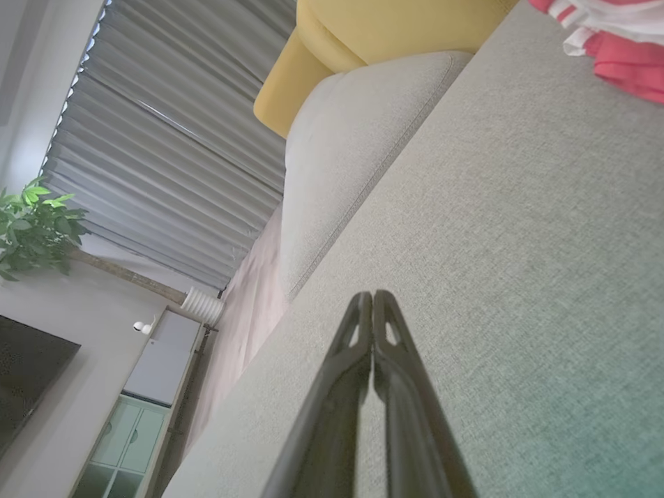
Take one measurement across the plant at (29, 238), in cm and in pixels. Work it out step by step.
Real size ~ 75.9 cm
Endpoints: (12, 280), (50, 192)
Apparent size = sqrt((50 - 12)**2 + (280 - 192)**2) = 96 px
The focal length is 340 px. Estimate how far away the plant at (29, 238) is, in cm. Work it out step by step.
Distance from the camera = focal length * real size / apparent size = 340 * 75.9 / 96 = 268.8 cm
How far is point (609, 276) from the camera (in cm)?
13.6
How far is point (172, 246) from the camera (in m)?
3.738
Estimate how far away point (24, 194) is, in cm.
263.0
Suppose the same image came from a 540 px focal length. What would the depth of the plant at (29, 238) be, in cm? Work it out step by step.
Distance from the camera = focal length * real size / apparent size = 540 * 75.9 / 96 = 426.9 cm
